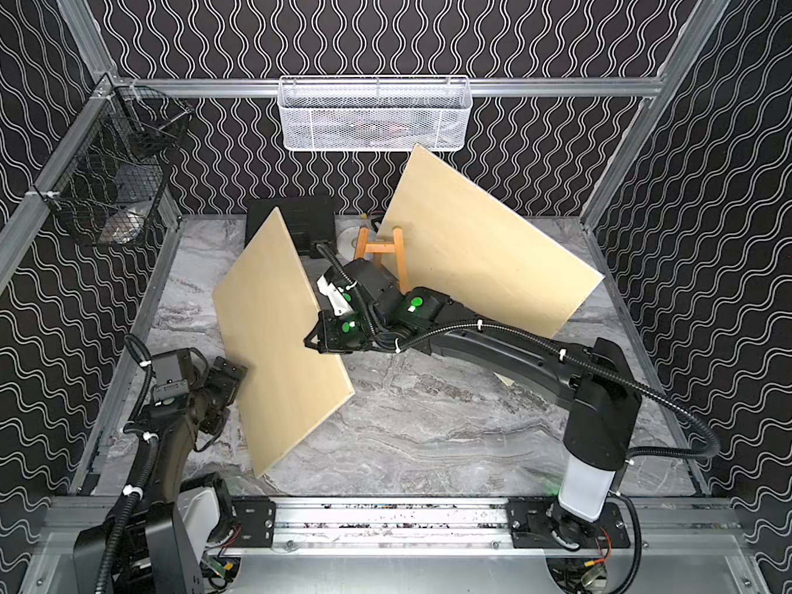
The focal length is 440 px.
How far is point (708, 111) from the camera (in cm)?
84.2
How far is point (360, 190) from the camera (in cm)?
120.9
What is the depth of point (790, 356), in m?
0.659
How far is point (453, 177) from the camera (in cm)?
86.6
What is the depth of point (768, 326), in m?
0.696
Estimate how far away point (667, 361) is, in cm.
94.8
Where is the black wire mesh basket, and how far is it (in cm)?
(114, 182), 92.8 cm
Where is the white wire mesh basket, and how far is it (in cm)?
(351, 112), 61.2 cm
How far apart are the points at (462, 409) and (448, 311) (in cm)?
40.9
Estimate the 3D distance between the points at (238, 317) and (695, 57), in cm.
110.1
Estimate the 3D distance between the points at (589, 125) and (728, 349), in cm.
56.7
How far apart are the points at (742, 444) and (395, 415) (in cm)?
60.0
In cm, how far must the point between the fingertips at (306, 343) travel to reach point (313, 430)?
14.6
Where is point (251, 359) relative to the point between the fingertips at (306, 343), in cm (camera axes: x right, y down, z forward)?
-12.8, 5.6, 12.1
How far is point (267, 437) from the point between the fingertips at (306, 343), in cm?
20.8
